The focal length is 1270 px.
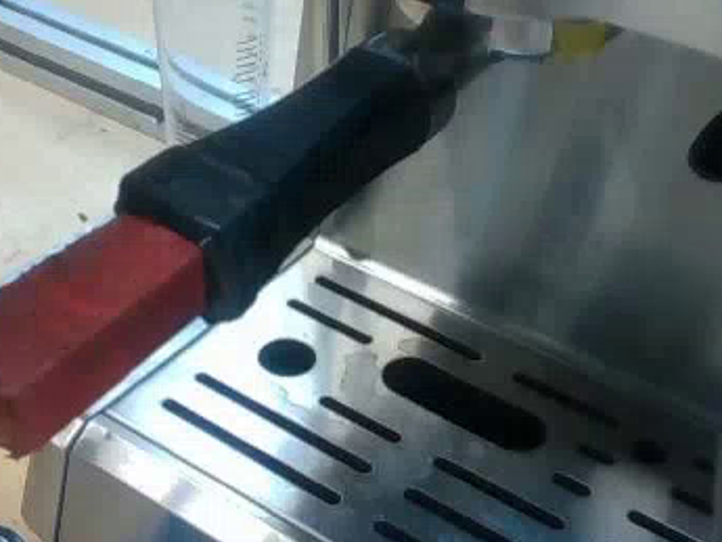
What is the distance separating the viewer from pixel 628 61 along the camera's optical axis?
357mm

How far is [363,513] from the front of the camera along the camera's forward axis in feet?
1.178

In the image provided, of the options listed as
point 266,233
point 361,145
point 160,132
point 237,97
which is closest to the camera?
point 266,233

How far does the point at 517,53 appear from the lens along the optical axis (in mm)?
291

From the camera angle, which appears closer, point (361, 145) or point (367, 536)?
point (361, 145)

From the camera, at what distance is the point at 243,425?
38.4cm

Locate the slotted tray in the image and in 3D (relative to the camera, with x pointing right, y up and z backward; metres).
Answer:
(471, 438), at (0.033, -0.050, -0.385)

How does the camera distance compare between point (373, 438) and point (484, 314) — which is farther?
point (484, 314)

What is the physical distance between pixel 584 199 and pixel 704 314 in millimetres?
49

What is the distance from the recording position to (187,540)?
36.1cm

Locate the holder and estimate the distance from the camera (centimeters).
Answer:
(471, 38), 28.2 centimeters

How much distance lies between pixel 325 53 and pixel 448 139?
4.8 cm

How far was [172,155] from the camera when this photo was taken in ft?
0.778

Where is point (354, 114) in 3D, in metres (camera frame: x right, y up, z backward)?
(-0.001, 0.032, -0.258)

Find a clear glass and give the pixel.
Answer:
(214,30)

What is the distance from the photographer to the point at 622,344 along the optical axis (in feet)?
1.326

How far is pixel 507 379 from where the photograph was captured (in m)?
0.407

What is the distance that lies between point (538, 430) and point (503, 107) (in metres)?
0.099

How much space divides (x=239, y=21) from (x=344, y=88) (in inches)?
9.95

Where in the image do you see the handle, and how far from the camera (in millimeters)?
[304, 155], 243 millimeters

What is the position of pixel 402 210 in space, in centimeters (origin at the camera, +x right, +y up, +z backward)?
(1.4, 2.1, -43.2)
